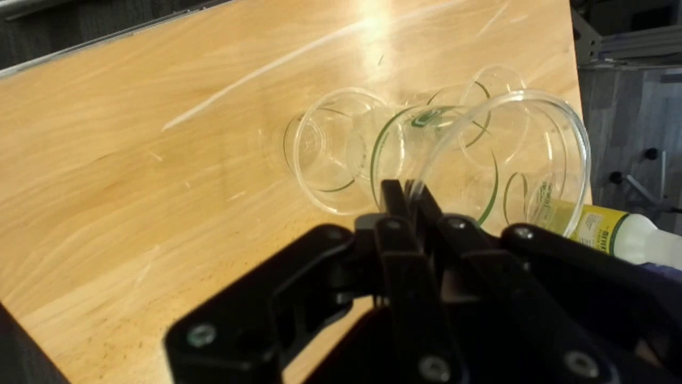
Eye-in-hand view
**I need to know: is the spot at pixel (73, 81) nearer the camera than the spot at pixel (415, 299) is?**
nope

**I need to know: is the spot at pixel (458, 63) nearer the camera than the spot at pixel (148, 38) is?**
nope

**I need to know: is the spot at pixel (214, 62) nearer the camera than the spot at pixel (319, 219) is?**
yep

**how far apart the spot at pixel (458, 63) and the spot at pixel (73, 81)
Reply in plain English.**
Looks like 15.3 inches.

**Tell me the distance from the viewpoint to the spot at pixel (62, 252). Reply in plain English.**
It's 12.4 inches away.

